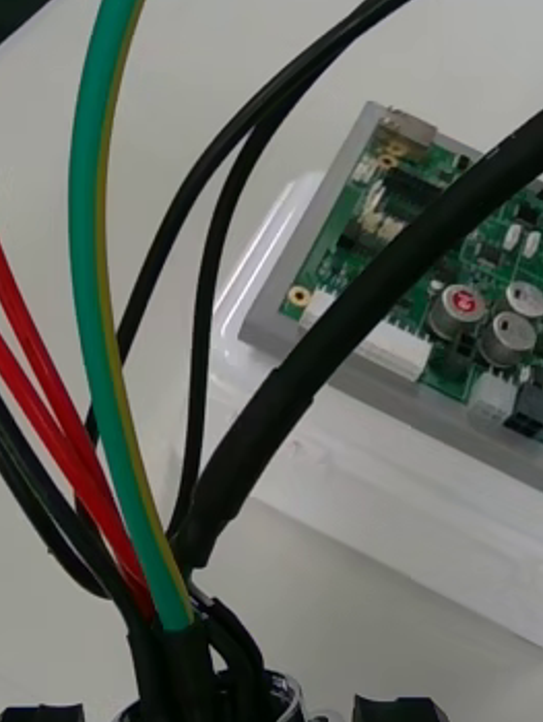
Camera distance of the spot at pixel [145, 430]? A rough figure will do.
44 centimetres.
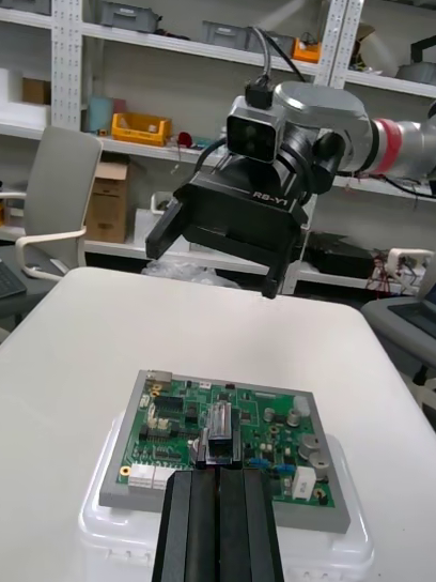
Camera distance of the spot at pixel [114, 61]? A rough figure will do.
261 centimetres.
